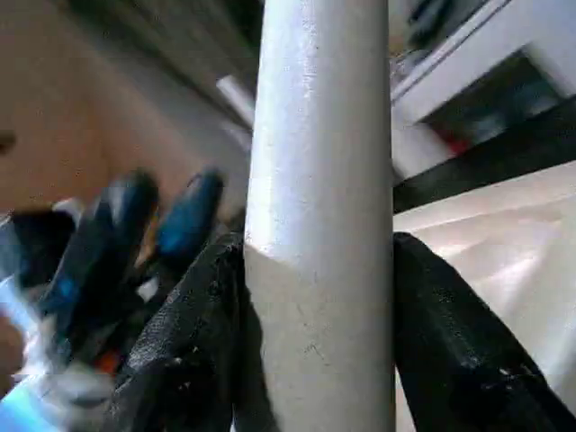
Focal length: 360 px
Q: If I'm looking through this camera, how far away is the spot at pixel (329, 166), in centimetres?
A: approximately 9.3 centimeters
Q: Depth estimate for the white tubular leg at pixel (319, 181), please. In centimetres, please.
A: approximately 9.3 centimeters
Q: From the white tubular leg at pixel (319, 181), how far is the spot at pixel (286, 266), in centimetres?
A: approximately 2.4 centimeters
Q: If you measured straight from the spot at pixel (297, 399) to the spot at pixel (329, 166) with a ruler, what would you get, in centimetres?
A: approximately 5.7 centimeters
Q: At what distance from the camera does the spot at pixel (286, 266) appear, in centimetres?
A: approximately 9.0 centimeters
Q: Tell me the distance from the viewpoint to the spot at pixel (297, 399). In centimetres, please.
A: approximately 8.1 centimeters
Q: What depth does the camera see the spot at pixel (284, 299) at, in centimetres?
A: approximately 8.8 centimeters
